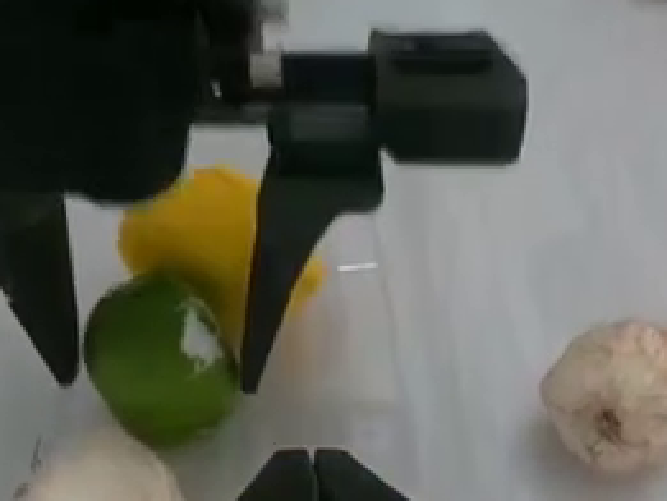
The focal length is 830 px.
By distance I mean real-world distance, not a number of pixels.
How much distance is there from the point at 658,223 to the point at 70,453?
22.4 cm

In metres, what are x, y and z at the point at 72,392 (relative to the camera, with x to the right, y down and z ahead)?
(-0.084, 0.046, 0.259)

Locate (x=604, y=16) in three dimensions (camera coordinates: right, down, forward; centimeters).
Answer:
(12.1, -10.5, 40.5)

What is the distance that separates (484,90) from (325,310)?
0.118 m

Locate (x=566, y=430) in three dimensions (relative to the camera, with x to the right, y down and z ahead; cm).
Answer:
(6.4, 5.0, 23.6)

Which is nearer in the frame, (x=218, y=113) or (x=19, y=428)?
(x=218, y=113)

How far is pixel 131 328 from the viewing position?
22.7cm

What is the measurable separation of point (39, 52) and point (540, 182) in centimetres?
23.7

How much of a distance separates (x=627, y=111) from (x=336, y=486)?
1.001ft

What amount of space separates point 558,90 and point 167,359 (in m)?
0.220

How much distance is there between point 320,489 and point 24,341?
0.210 meters

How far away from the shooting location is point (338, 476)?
0.311 ft

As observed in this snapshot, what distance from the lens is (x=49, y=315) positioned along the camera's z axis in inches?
8.79

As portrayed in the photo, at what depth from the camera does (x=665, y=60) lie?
384 millimetres

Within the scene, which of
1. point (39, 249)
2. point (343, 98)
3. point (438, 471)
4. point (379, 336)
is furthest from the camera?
point (379, 336)

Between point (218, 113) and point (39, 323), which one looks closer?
point (218, 113)

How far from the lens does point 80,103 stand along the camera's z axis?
13.5cm

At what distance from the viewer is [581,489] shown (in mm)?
245

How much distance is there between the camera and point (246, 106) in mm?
197

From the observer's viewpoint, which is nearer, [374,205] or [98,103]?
[98,103]

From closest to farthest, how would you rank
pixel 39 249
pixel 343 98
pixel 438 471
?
1. pixel 343 98
2. pixel 39 249
3. pixel 438 471

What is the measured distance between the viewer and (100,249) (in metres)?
0.301

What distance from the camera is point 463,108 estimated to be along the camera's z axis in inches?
7.29
